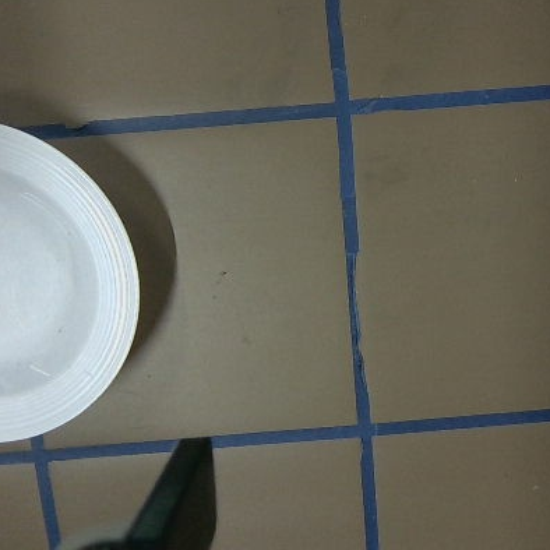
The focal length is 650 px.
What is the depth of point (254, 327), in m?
0.473
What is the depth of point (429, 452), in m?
0.493
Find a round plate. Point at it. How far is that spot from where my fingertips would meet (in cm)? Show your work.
Where the fingertips would meet: at (407, 453), depth: about 16.0 cm
Round plate: at (9, 279), depth: about 45.7 cm
Ahead = object depth - fingertip depth = 45.7 - 16.0 = 29.7 cm
Right of the fingertips: about -26.3 cm
Down from the fingertips: about -1.1 cm
Total distance = sqrt(ahead^2 + right^2 + down^2) = sqrt(29.7^2 + (-26.3)^2 + (-1.1)^2) = 39.7 cm
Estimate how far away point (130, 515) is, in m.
0.496
